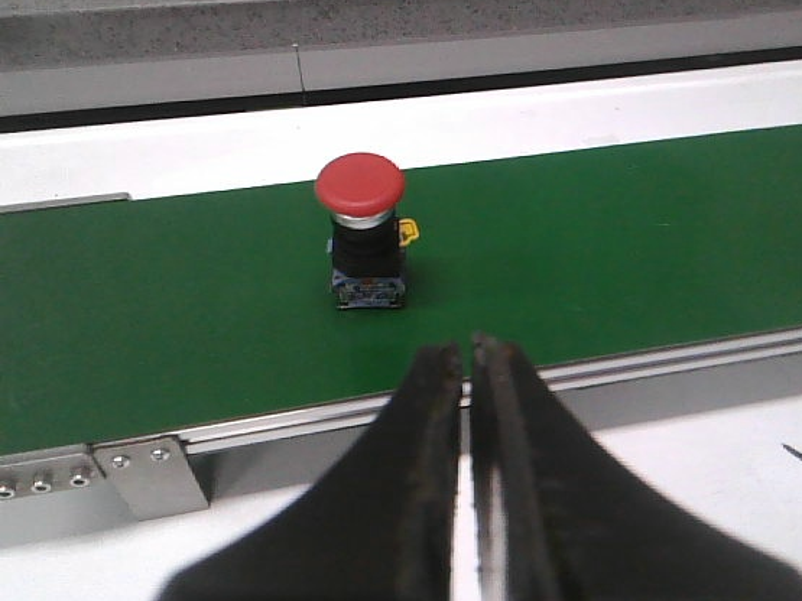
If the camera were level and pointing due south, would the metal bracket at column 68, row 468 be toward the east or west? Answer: east
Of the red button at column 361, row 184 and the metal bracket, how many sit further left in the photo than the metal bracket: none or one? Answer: none
